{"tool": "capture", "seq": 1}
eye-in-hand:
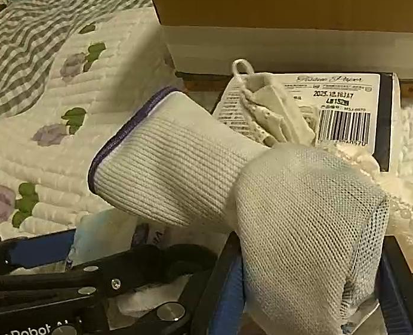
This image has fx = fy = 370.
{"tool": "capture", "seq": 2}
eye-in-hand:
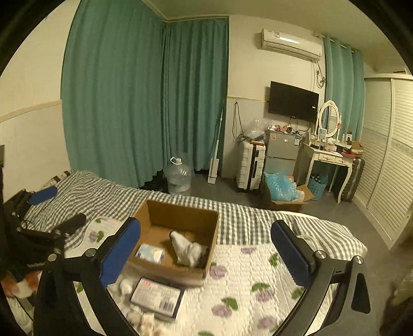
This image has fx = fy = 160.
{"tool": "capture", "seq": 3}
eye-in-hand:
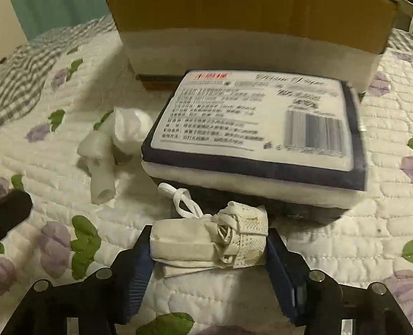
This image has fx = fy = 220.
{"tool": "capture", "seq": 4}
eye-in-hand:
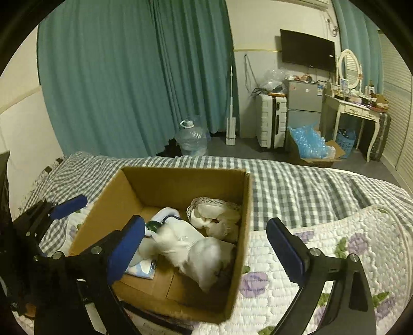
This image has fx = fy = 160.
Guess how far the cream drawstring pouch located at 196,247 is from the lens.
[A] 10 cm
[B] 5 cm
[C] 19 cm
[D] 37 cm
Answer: C
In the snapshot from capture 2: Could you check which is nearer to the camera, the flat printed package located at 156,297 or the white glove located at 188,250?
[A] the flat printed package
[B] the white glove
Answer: A
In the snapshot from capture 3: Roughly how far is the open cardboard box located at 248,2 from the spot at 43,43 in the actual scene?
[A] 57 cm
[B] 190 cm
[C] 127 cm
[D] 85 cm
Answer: A
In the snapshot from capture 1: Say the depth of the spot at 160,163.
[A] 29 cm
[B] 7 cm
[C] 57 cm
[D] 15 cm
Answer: D
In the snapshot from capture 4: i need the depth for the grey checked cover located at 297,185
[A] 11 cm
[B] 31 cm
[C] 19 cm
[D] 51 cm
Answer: B
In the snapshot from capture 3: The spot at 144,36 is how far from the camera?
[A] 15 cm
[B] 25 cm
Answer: A
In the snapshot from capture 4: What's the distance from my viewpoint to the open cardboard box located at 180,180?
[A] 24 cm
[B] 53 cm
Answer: A
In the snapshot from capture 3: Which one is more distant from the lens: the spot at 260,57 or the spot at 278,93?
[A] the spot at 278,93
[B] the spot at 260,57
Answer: B
